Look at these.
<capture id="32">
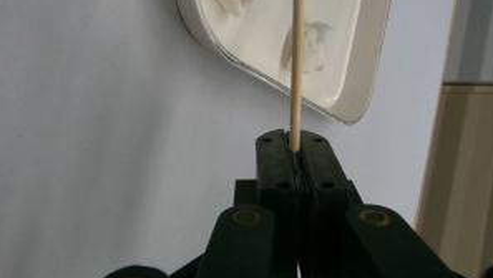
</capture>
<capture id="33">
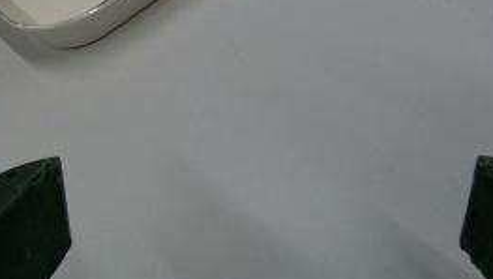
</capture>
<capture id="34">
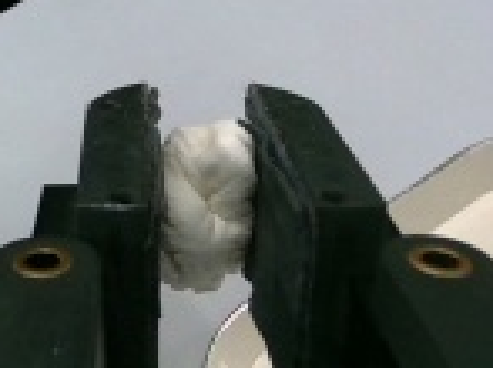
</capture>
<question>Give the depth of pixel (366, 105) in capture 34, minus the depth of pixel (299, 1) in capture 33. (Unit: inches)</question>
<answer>5</answer>
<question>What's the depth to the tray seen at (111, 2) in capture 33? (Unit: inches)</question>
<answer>7</answer>
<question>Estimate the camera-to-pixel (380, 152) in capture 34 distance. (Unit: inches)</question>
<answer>12</answer>
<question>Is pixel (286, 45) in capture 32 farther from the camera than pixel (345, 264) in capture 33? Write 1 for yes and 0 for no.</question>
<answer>1</answer>
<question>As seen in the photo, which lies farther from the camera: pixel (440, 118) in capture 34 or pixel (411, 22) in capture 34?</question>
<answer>pixel (411, 22) in capture 34</answer>
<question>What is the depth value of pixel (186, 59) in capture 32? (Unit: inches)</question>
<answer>5</answer>
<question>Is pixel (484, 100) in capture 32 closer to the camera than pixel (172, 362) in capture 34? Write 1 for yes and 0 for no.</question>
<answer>0</answer>
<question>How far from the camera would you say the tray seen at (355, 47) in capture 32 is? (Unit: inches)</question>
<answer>9</answer>
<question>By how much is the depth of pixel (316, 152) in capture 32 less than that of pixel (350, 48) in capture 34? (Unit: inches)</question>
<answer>10</answer>
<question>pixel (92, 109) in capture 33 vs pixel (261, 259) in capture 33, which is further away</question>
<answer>pixel (92, 109) in capture 33</answer>
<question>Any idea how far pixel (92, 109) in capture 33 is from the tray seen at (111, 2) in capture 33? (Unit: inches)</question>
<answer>2</answer>
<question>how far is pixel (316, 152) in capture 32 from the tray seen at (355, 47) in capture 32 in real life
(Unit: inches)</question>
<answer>6</answer>
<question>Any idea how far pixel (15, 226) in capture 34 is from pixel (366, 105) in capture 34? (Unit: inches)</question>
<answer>7</answer>
